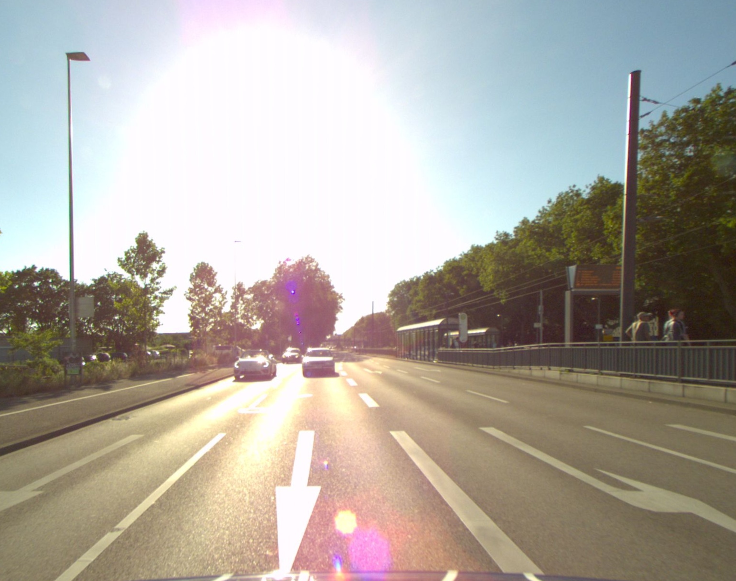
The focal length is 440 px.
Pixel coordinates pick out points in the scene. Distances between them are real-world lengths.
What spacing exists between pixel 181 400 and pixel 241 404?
8.49 ft

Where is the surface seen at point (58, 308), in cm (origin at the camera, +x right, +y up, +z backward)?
(-5635, -301, -7223)

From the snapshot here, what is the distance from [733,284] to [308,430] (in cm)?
5272

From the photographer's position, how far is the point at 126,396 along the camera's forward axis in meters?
12.6

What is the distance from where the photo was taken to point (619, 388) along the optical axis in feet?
41.3

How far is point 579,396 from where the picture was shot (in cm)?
1320

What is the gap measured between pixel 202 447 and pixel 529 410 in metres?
7.56

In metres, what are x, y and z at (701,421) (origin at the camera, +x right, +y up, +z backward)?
(6.30, -2.59, -9.16)

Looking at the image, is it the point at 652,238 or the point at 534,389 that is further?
the point at 652,238

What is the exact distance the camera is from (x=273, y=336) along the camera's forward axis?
67904 mm

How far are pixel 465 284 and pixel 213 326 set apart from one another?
160 ft

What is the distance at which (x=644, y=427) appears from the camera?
862 centimetres

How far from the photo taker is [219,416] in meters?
9.79

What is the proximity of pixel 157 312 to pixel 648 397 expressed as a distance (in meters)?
22.1

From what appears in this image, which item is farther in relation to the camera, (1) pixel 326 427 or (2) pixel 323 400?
(2) pixel 323 400

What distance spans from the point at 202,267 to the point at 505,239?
2052 inches

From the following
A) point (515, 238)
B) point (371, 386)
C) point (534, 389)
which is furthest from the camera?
point (515, 238)

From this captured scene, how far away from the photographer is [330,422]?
904 centimetres

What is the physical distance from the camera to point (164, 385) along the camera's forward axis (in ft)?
53.8

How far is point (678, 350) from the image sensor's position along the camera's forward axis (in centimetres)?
1112

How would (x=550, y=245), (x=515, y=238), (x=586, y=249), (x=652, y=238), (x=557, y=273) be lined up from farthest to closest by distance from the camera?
(x=515, y=238) > (x=550, y=245) > (x=557, y=273) > (x=586, y=249) > (x=652, y=238)

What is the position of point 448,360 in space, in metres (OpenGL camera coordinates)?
(4.92, -4.58, -28.61)

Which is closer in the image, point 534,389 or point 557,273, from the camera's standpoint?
point 534,389
